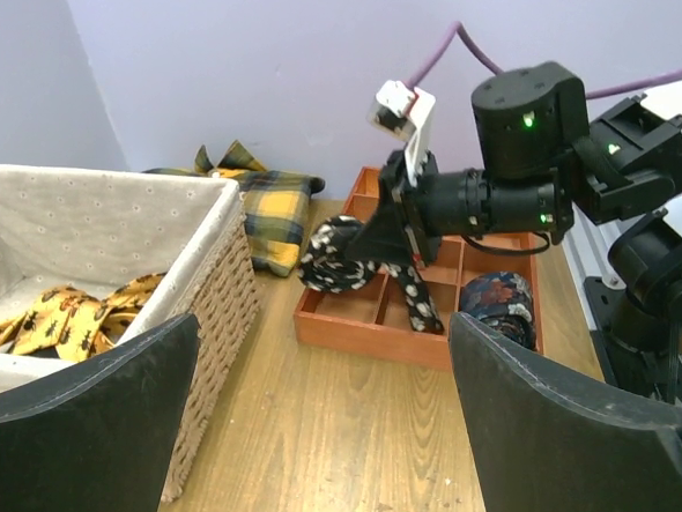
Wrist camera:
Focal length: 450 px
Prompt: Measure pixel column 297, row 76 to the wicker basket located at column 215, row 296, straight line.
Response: 40.6 cm

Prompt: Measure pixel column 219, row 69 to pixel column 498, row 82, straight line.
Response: 51.2 cm

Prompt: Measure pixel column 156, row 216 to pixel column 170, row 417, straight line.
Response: 41.8 cm

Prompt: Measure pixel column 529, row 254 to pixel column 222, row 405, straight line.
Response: 40.2 cm

